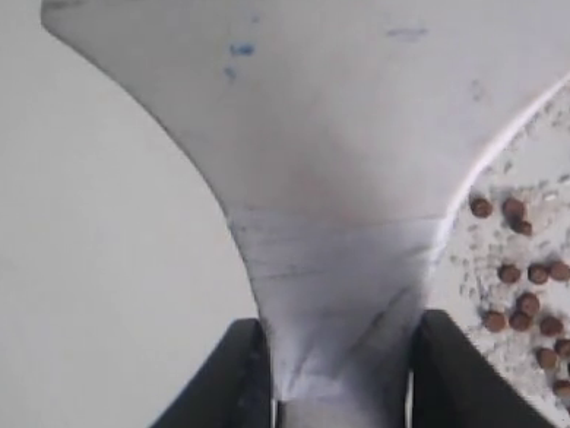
I need the actual distance from the point at column 62, row 89 to the point at column 453, row 69, not the on-screen one. (in cm)

About 18.7 cm apart.

At what distance from the camera does the point at column 117, row 307 appear? (in cm)

It's roughly 27.3 cm from the lens.

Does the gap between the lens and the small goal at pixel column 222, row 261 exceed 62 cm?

I don't see a small goal.

Find any beans and give the pixel.

column 560, row 272

